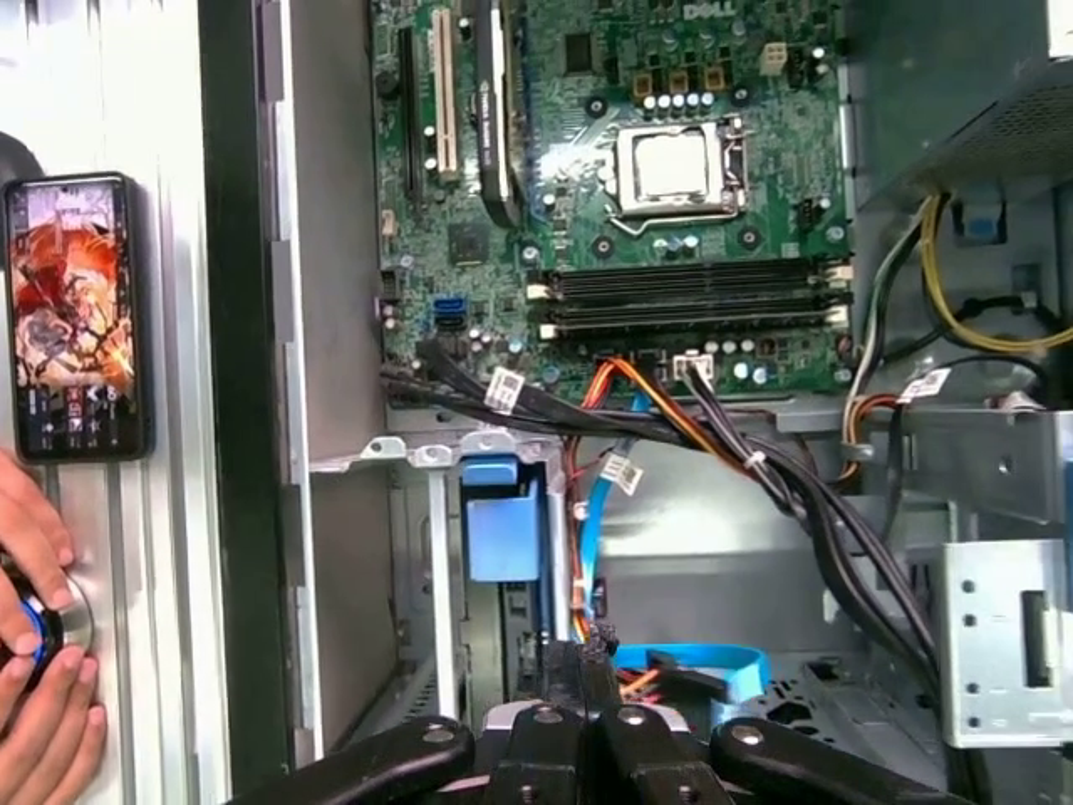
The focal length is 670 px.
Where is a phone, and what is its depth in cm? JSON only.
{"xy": [76, 327], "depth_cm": 38.2}
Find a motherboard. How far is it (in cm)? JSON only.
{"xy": [612, 175], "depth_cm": 34.8}
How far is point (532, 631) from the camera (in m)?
0.22
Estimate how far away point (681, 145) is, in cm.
34.2
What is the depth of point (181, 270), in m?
0.39
